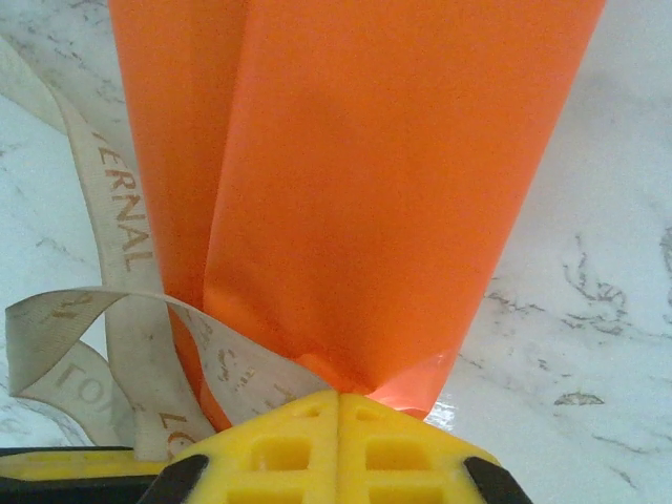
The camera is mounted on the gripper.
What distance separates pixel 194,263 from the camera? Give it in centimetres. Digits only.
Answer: 11.6
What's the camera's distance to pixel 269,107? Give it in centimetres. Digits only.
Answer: 9.4
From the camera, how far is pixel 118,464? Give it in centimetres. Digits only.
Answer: 11.0
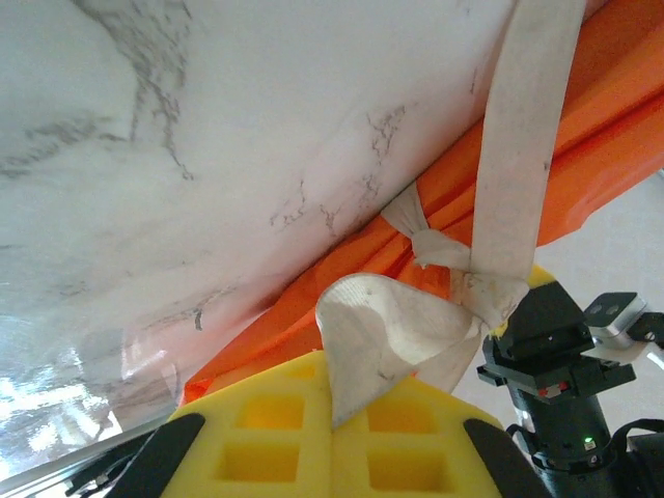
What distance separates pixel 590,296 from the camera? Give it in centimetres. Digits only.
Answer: 64.4
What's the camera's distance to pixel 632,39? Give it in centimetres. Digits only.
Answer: 13.5
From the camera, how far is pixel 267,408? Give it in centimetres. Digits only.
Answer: 7.2
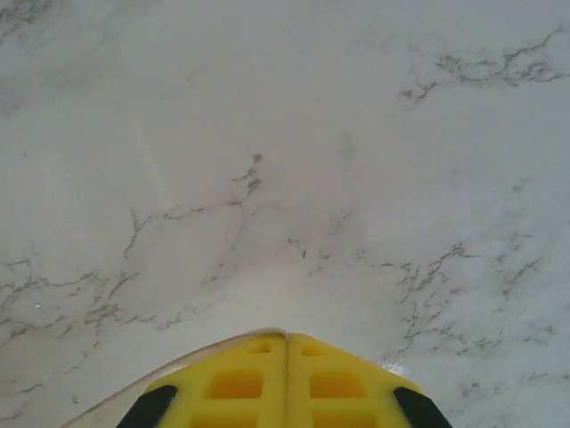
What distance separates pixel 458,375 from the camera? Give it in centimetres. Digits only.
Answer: 15.1
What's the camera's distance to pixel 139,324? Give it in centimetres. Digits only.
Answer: 14.0
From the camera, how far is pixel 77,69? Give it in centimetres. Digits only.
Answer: 13.3
